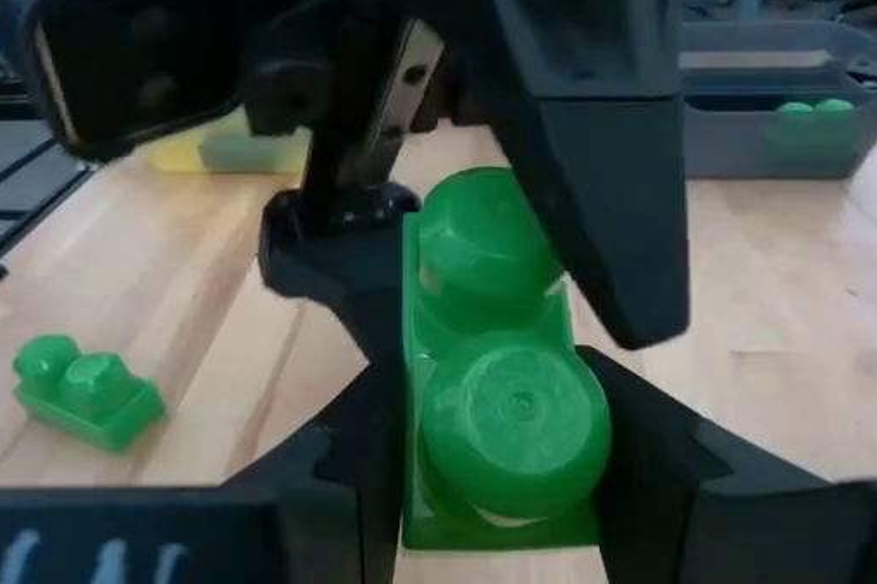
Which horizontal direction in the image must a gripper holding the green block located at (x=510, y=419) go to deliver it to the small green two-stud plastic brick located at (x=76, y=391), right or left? left
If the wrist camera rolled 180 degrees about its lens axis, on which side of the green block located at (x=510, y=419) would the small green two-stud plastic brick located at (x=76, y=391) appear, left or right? right
